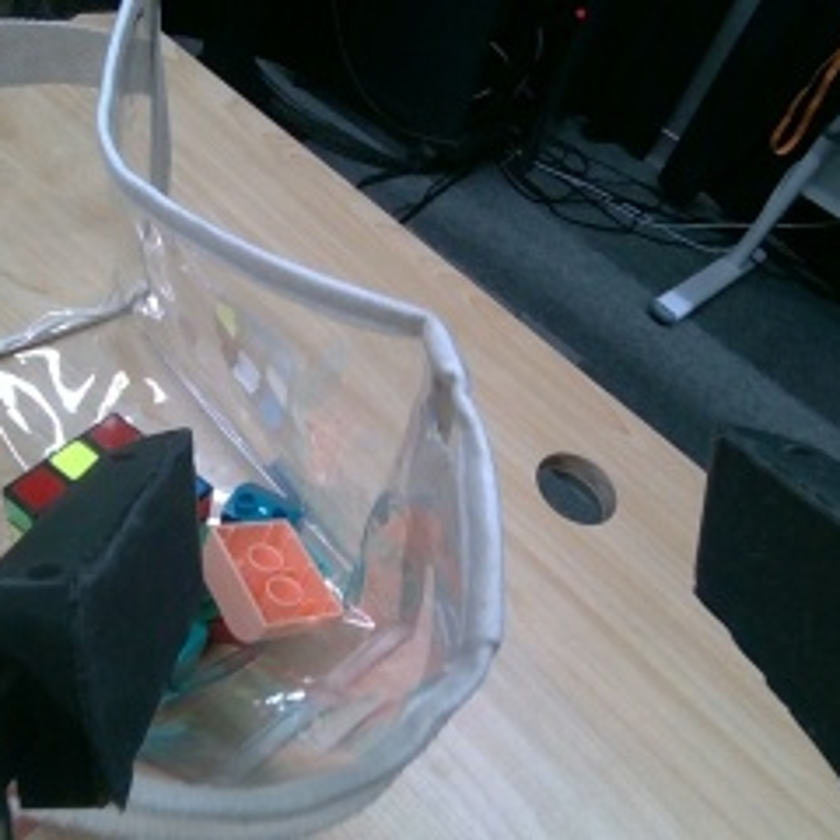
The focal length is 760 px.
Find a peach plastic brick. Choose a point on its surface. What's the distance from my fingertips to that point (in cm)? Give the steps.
Where the fingertips would meet: pixel (447, 479), depth ≈ 11.2 cm
Peach plastic brick: pixel (271, 593), depth ≈ 26.2 cm
Forward = object depth - fingertip depth = 26.2 - 11.2 = 15.0 cm
Right of the fingertips ≈ -4.8 cm
Down from the fingertips ≈ 5.0 cm
Straight-line distance = √(forward² + right² + down²) = √(15.0² + (-4.8)² + 5.0²) = 16.5 cm
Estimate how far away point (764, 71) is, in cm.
177.8
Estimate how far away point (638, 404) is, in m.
1.512
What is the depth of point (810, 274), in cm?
194.9
